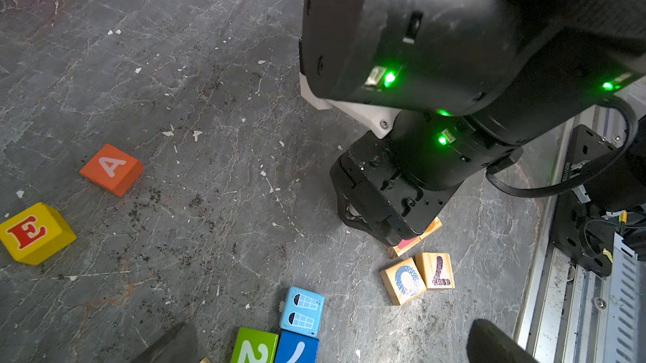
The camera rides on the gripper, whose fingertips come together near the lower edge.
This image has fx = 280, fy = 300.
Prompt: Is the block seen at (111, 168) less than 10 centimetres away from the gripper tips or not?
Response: no

